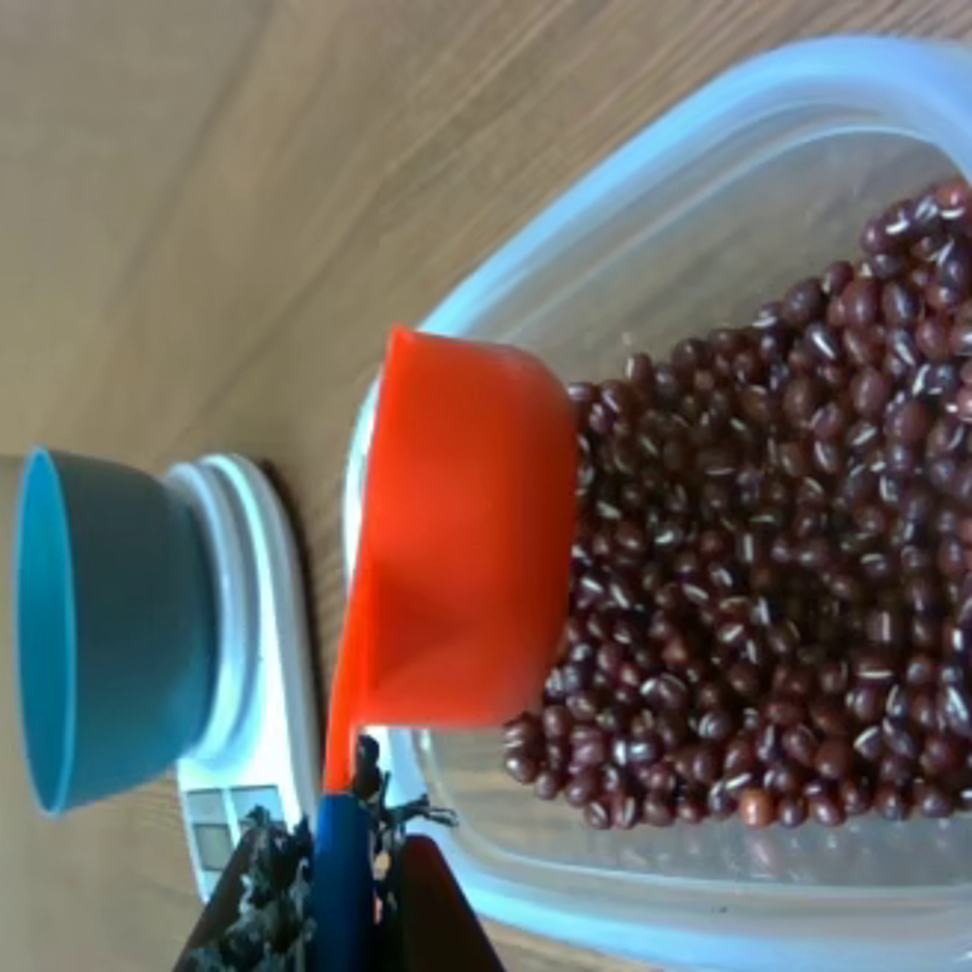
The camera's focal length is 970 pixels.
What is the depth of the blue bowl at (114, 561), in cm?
41.3
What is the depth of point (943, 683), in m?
0.148
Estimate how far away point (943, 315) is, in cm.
14.3
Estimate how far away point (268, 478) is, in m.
0.471
